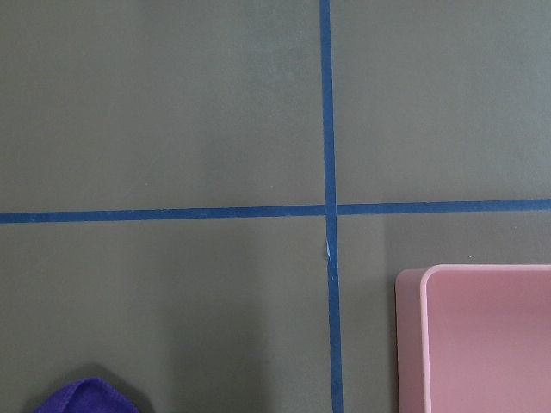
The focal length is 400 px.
Operator: Where along the depth axis is point 180,43, counting from the camera?
Robot: The depth is 0.399 meters.
Operator: In this picture, how far from the camera is point 323,209?
Robot: It's roughly 0.379 meters from the lens.
Operator: How far does the camera sit from point 34,212?
Robot: 0.388 meters.
Operator: Checking: how far is point 355,179 from my camera right now?
Robot: It's roughly 0.381 meters from the lens.
Operator: Can you tell how far point 263,77 is from the camera?
Robot: That's 0.393 meters.
Operator: From where this photo was taken, how far away is point 256,376?
Robot: 0.367 meters, roughly.
Operator: Is point 17,256 out past 0.59 meters from the camera?
Robot: Nope
